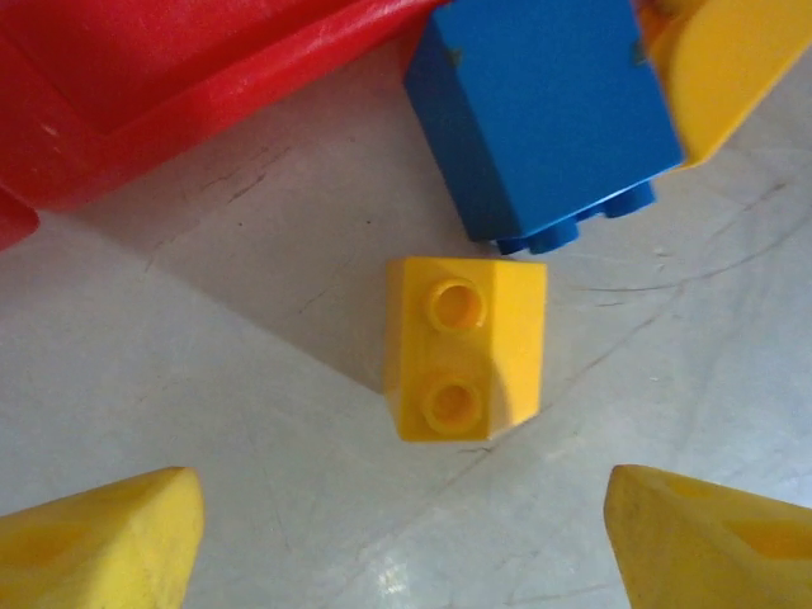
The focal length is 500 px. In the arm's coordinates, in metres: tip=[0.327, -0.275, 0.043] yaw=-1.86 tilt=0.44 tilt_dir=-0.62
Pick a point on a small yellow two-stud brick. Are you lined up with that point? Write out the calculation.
Small yellow two-stud brick: at (466, 349)
Going straight down, the gripper lands at: (387, 457)
Error right in the image: about 0.008 m
Error up in the image: about 0.029 m
Image right, in the arm's axes = (cos(yaw), sin(yaw)) = (cos(-1.86), sin(-1.86)) = (-0.285, -0.958)
Image up, in the arm's axes = (-sin(yaw), cos(yaw)) = (0.958, -0.285)
Move = error right * image right + error up * image up = 0.008 * (-0.285, -0.958) + 0.029 * (0.958, -0.285) = (0.026, -0.016) m
New position = tip + move = (0.327, -0.275) + (0.026, -0.016) = (0.353, -0.291) m
Length of the move = sqrt(0.026^2 + (-0.016)^2) = 0.031 m
Lined up (within 0.02 m)? 0.031 >= 0.02, so no
